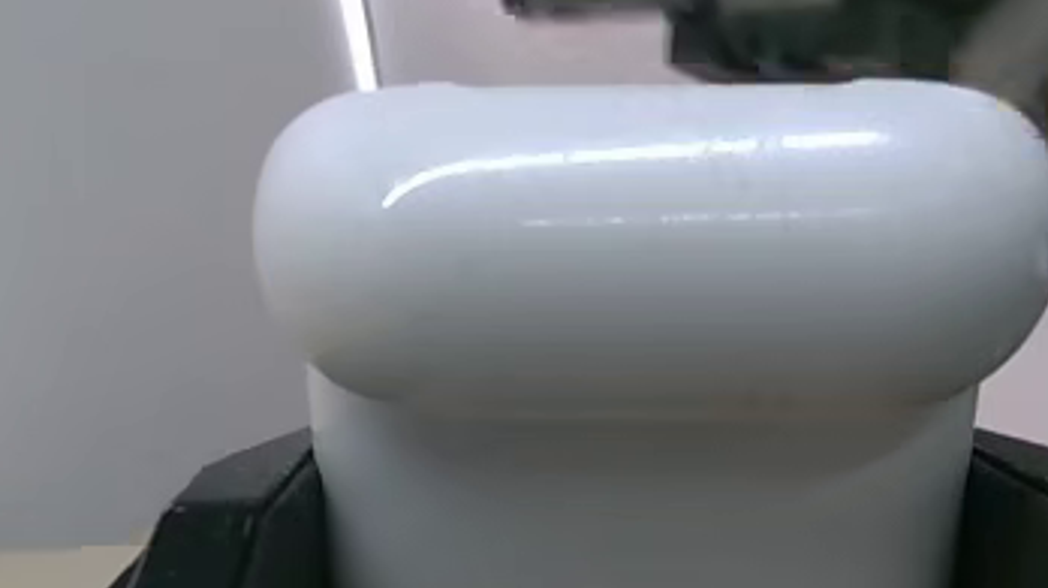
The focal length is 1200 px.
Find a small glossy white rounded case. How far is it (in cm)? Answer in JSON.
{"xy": [651, 348], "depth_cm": 7.4}
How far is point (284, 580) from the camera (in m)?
0.080
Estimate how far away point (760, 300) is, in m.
0.072
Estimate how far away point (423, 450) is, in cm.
8.5
